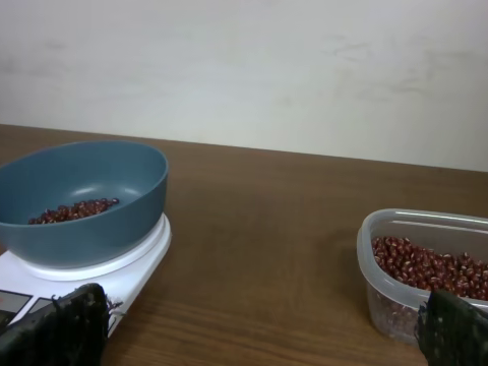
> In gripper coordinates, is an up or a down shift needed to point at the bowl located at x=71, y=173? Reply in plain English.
In the gripper's own frame, the vertical direction toward the bowl located at x=71, y=173 is down.
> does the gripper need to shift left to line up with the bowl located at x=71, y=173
yes
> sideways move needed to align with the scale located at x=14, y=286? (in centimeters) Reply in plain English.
The side offset from the fingertips to the scale located at x=14, y=286 works out to 23.2 centimeters to the left.
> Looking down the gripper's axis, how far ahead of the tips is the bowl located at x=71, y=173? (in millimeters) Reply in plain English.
Counting only the direction the gripper points, the bowl located at x=71, y=173 is ahead of the jaw tips by 276 millimeters.
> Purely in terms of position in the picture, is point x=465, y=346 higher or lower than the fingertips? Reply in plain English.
In the picture, point x=465, y=346 appears lower than the fingertips.
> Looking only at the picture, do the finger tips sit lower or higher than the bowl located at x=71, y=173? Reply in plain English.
The finger tips are lower in the picture.
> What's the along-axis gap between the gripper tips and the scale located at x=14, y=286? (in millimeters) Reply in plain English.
Looking down the gripper's axis, the fingertips are behind the scale located at x=14, y=286 by 158 millimeters.
